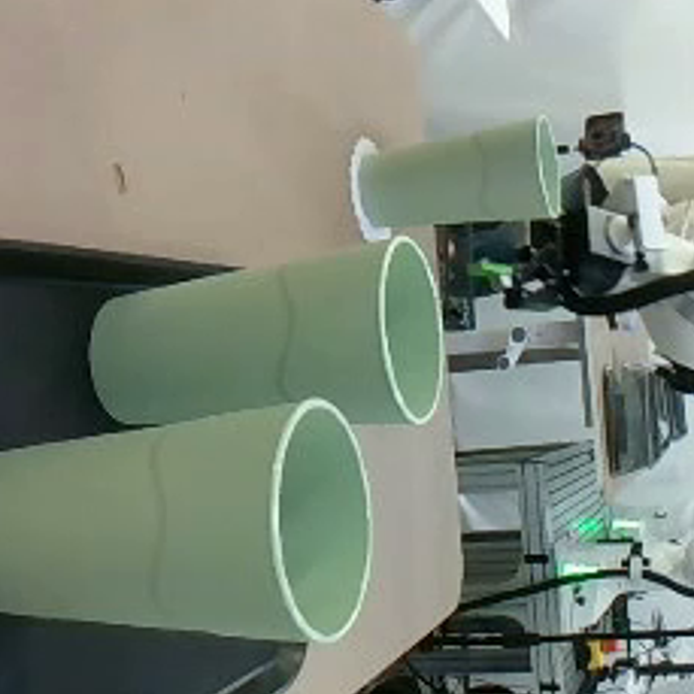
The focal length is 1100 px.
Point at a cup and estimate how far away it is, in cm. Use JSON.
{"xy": [228, 525], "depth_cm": 35.3}
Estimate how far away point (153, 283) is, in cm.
58.2
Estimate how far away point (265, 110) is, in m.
0.78
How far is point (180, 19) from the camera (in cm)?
64.3
